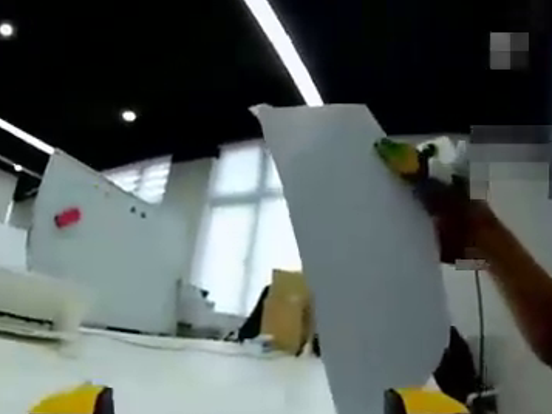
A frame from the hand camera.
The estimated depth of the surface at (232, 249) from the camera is 9.9 feet.
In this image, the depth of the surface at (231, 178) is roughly 11.0 feet.
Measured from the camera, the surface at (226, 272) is 9.7 feet away.
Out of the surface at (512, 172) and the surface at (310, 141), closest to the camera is the surface at (310, 141).
